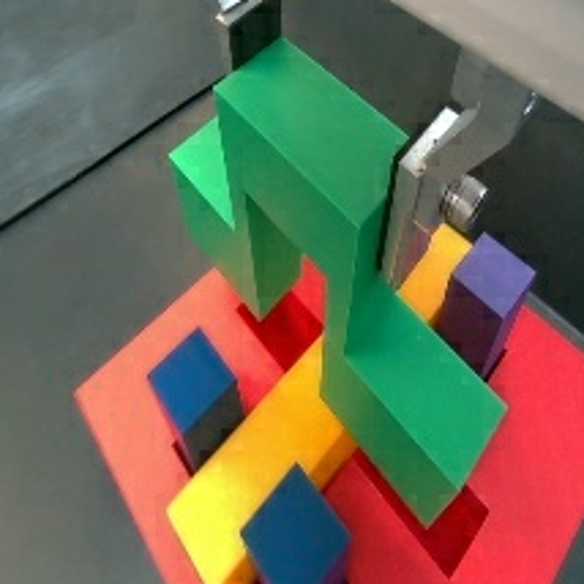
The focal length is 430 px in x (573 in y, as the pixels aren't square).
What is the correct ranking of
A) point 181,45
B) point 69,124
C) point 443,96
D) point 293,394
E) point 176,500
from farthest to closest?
point 181,45 > point 69,124 > point 443,96 > point 293,394 > point 176,500

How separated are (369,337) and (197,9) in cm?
43.1

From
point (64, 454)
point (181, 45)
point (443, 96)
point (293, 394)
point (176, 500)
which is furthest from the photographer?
point (181, 45)

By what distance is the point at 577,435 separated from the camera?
8.76 inches

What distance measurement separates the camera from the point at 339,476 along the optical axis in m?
0.223

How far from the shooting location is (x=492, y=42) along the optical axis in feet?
0.220

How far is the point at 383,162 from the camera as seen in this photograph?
12.0cm

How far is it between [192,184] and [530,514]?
20.2 centimetres

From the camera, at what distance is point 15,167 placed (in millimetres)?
403

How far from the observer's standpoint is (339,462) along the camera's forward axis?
22.3cm

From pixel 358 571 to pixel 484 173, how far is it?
243 millimetres

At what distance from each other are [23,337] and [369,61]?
0.340 metres

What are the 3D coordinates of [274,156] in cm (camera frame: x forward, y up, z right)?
(12.7, 3.0, -0.5)

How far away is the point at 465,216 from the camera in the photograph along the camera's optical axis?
10.5 centimetres

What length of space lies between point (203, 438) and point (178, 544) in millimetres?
49

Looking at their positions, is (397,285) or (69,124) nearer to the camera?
(397,285)

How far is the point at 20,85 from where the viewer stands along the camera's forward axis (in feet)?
1.334

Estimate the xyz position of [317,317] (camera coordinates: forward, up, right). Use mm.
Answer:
(268, -12, 16)

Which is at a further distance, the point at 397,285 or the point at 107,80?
the point at 107,80

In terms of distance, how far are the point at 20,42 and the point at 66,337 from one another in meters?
0.234

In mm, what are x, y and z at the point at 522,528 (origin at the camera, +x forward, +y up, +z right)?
(204, -85, 111)

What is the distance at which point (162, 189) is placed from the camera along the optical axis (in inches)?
16.29

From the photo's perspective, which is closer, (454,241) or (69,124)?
(454,241)
